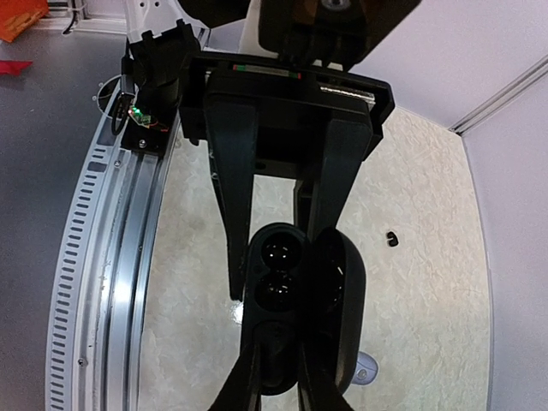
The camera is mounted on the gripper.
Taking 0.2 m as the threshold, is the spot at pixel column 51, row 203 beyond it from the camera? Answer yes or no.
Yes.
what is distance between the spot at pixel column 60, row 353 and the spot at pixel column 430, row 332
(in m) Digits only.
0.588
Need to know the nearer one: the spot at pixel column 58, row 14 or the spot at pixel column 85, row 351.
spot at pixel column 85, row 351
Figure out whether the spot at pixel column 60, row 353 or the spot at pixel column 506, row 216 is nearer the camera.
spot at pixel column 60, row 353
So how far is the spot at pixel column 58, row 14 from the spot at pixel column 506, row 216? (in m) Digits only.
1.138
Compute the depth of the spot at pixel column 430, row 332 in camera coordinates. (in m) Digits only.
0.450
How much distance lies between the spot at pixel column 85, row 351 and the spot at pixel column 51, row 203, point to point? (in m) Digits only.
0.204
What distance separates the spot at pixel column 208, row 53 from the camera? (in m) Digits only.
0.118
